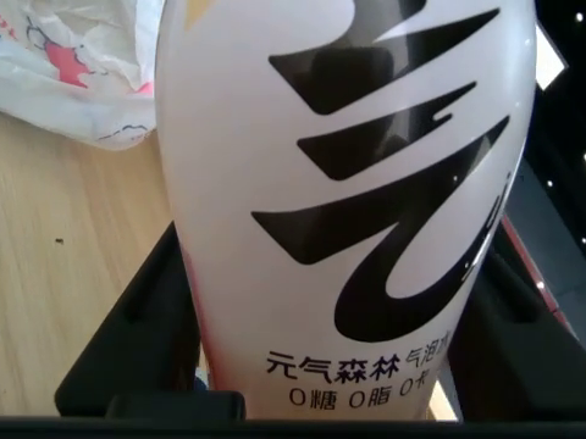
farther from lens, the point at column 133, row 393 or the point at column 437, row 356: the point at column 437, row 356
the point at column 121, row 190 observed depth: 32.9 centimetres
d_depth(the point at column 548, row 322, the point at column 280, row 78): 2.3 centimetres
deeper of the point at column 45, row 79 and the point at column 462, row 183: the point at column 45, row 79
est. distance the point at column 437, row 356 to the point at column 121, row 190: 30.6 centimetres
